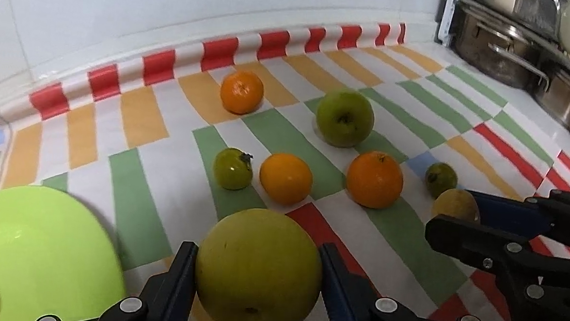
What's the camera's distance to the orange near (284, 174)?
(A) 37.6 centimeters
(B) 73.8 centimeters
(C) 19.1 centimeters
C
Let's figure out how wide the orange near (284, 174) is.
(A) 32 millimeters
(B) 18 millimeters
A
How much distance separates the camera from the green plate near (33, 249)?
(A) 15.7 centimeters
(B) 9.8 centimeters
A
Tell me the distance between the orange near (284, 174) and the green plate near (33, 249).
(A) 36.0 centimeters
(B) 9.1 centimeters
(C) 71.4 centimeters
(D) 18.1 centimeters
D
